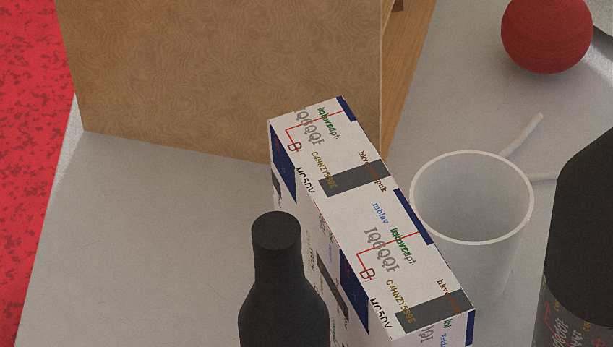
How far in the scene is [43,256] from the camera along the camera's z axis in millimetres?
1114

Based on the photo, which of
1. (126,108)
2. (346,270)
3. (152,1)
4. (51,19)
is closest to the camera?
(346,270)

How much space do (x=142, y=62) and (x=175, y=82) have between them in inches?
1.23

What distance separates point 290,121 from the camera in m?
0.988

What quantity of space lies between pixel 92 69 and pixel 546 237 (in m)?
0.397

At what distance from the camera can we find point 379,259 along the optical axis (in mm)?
903

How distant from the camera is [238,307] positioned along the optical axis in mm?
1074

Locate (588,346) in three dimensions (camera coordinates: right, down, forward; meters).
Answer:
(0.181, 0.111, 0.885)

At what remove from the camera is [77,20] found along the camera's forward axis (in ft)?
3.612

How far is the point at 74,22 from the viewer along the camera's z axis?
1104 mm

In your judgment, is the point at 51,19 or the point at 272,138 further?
the point at 51,19

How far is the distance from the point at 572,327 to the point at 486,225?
0.209m

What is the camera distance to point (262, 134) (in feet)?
3.752

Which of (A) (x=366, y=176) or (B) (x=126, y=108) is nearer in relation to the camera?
(A) (x=366, y=176)

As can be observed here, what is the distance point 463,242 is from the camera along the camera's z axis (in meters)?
0.981

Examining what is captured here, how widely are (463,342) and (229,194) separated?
316 millimetres

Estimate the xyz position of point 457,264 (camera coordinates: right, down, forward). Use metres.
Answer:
(0.111, 0.067, 1.006)
